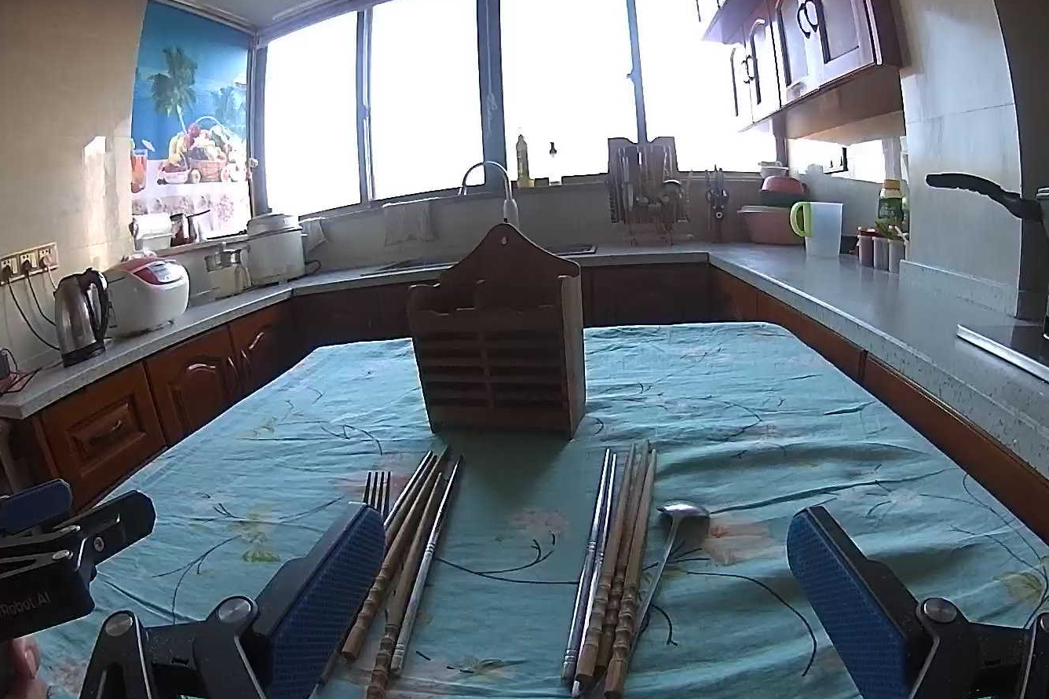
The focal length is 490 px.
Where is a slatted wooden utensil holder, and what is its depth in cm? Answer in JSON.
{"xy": [496, 333], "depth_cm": 40.2}
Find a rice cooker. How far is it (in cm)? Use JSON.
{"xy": [274, 247], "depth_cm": 168.1}
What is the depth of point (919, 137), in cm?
69.7
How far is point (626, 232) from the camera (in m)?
1.822
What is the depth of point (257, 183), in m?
2.011
